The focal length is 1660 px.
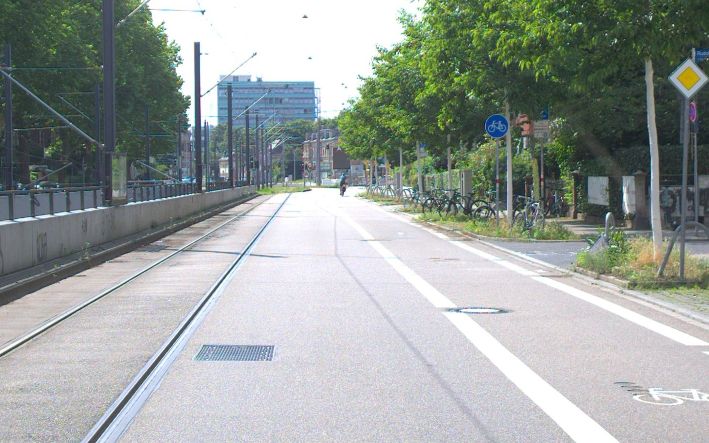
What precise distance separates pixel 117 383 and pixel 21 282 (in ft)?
32.7

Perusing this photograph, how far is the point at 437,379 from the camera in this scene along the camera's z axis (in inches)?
500

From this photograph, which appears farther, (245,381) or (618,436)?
(245,381)

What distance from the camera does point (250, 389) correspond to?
11.9 m

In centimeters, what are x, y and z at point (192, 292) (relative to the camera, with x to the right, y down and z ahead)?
(-211, 92, 2158)

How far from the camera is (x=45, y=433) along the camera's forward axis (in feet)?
32.3

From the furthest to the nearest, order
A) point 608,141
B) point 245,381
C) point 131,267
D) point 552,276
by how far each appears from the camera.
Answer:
point 608,141 → point 131,267 → point 552,276 → point 245,381

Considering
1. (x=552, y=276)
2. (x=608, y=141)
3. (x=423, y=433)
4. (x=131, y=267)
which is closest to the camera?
(x=423, y=433)

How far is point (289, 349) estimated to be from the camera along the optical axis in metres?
14.9

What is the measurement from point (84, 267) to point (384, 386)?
1454 cm

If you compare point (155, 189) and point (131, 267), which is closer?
point (131, 267)

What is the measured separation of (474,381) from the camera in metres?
12.6

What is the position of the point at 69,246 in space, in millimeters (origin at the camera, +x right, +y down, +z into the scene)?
(-4810, 416, 27936)

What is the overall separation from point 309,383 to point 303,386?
0.48ft

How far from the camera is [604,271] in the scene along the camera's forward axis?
25684 millimetres

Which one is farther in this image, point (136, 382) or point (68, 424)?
point (136, 382)

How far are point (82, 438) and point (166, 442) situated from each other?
54cm

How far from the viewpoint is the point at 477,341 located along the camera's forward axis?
51.1ft

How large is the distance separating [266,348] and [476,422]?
461cm

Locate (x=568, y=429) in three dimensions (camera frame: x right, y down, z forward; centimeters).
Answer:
(131, 126, 1017)

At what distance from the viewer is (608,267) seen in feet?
84.1

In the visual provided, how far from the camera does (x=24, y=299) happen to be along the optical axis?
20503 mm

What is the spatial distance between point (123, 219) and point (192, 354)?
71.6 feet
